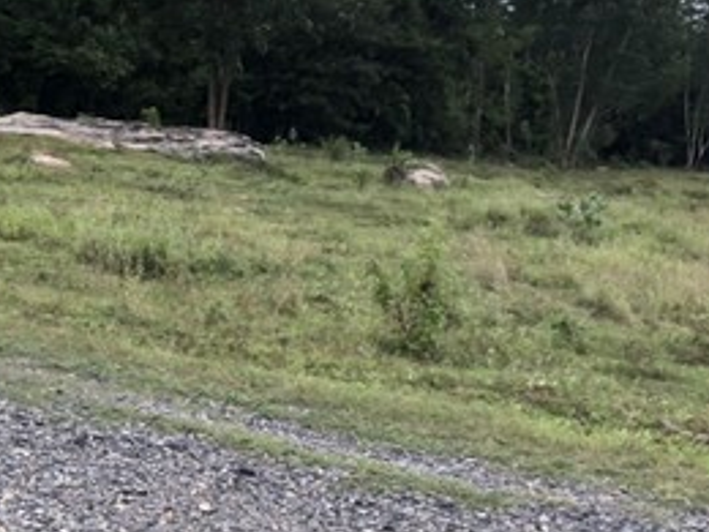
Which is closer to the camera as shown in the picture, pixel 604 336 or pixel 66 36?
pixel 604 336

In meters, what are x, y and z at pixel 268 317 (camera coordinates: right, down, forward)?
(-0.98, 0.58, 13.42)

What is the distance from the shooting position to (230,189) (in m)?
27.6

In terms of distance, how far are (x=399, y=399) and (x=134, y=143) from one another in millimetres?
26654

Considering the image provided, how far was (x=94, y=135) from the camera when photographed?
35.1 metres

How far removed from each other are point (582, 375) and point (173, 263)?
5621mm

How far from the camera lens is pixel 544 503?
7.53 meters

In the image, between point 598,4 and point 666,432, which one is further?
point 598,4

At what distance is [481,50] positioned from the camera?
59.1m

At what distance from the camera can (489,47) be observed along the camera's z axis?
59.1 metres

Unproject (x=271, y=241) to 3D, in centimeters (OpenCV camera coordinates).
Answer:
(-134, -39, 1901)

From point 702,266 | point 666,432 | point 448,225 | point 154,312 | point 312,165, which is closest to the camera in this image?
point 666,432

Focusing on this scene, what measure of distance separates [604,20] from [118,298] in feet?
172

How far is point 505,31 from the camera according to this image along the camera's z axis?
197 feet

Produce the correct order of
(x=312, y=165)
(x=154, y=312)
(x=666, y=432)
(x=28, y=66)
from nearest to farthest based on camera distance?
(x=666, y=432)
(x=154, y=312)
(x=312, y=165)
(x=28, y=66)

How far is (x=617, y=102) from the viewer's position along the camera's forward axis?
68.3 metres

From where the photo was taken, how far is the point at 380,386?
11.0 m

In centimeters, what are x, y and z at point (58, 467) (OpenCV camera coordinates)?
(-164, 112, 644)

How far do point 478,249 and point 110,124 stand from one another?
20944 millimetres

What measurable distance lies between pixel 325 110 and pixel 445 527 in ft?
160

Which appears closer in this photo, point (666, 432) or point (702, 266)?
point (666, 432)

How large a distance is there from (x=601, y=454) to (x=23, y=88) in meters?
43.8

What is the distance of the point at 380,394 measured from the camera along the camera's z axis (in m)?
10.6
